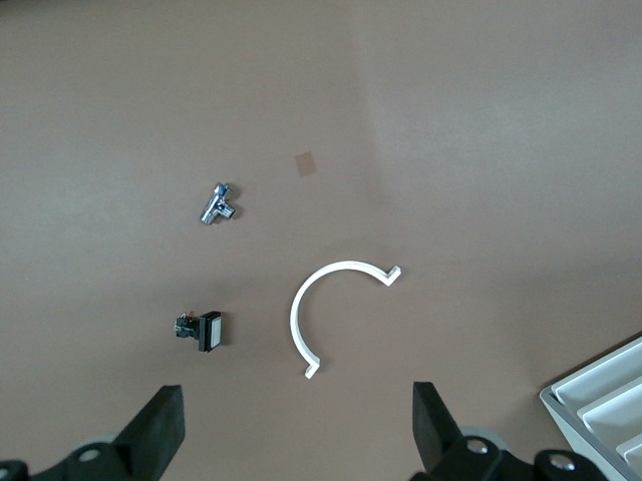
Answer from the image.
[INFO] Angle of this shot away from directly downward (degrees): 6°
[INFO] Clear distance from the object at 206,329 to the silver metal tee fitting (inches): 4.9 inches
